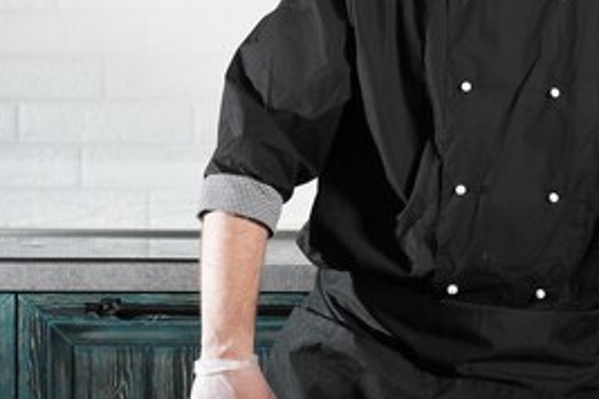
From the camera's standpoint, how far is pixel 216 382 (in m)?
2.56

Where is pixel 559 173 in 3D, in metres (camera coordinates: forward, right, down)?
(2.87, 0.35, -0.03)

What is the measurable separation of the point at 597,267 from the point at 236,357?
579 mm

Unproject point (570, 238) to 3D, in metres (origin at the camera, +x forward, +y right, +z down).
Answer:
(2.88, 0.37, 0.05)

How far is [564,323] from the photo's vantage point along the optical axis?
2.86 metres

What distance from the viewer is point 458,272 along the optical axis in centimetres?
284

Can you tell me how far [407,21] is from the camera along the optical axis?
2918mm

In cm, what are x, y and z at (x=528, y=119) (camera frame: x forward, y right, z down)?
(288, 31, -11)

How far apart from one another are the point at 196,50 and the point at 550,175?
6.35 ft

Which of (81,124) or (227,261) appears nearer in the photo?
(227,261)

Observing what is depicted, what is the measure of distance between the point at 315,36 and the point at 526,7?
30 cm

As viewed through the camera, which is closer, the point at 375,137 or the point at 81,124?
the point at 375,137

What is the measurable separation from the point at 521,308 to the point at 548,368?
9 cm

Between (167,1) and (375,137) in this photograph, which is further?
(167,1)

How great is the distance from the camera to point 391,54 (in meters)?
2.91

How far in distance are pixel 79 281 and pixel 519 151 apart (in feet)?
4.74

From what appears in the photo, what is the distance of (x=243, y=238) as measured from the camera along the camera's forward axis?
8.91 feet

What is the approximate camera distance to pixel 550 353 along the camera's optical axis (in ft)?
9.33

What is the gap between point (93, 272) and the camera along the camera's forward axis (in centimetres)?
410

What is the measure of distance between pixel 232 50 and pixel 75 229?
530 mm

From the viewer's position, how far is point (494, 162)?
286cm
